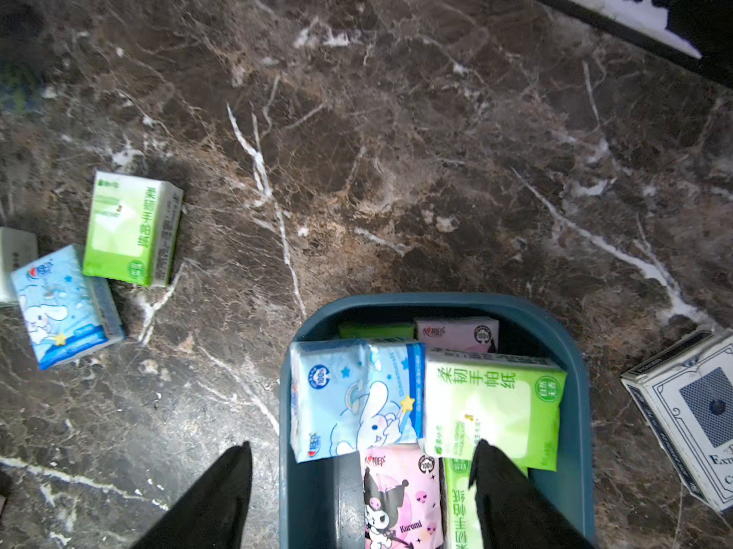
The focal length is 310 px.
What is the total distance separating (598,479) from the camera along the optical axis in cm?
22.1

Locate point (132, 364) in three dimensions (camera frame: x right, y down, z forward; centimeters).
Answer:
(-18.9, 6.8, 24.1)

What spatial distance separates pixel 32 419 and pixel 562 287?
43.2 centimetres

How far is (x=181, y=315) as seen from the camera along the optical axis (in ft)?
0.786

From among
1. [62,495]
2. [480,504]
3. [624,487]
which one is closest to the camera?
[480,504]

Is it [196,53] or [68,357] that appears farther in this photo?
[196,53]

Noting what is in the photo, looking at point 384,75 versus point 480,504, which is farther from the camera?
point 384,75

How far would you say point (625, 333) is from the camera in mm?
224

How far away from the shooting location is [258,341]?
0.236 m

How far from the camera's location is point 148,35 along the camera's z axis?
0.824 feet

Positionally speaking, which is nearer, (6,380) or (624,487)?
(624,487)

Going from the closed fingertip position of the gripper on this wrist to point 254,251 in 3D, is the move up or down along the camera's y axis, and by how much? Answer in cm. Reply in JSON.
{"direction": "up", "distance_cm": 6.9}

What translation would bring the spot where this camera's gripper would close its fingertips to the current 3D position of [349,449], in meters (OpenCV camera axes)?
(-0.007, 0.034, 0.068)

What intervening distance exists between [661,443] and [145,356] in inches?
15.12

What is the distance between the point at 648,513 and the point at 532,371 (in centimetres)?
16.1

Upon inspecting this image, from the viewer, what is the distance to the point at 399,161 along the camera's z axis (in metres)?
0.236

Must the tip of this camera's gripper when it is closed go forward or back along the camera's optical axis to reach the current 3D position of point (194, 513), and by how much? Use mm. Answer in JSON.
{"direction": "back", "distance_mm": 31}

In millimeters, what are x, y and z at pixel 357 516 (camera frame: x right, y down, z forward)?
(-7, 169, 227)

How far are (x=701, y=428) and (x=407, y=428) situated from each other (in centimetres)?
19.3

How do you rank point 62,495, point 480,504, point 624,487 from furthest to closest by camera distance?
1. point 62,495
2. point 624,487
3. point 480,504

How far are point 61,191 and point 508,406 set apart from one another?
365mm

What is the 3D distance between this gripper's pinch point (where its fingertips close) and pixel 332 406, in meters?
0.067

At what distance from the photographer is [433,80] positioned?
9.33 inches

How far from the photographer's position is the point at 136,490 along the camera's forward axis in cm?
23.8

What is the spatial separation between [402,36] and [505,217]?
0.151 meters

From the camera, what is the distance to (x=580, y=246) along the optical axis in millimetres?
227

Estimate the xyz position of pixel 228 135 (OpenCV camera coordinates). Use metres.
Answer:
(-0.110, -0.103, 0.244)
